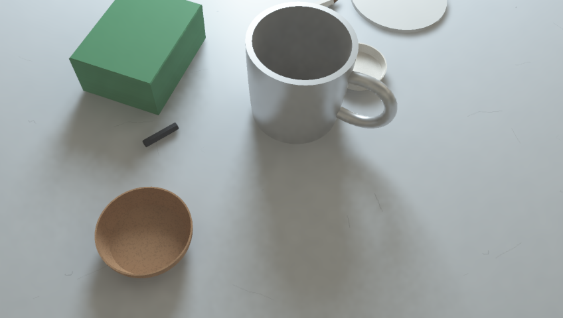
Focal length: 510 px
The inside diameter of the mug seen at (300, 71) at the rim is 74 millimeters.
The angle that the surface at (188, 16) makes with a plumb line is 89 degrees.
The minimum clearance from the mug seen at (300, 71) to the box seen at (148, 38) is 64 millimeters.
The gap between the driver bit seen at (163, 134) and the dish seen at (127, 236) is 48 millimeters.
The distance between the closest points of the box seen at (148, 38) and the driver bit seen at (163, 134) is 16 millimeters.
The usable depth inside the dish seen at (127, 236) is 17 millimeters.
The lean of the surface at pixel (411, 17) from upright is 90 degrees.
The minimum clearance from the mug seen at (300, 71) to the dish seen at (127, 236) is 93 millimeters.
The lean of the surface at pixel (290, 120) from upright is 3 degrees.
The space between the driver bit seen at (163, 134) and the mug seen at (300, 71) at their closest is 63 millimeters.
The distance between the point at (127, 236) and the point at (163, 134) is 91 millimeters.
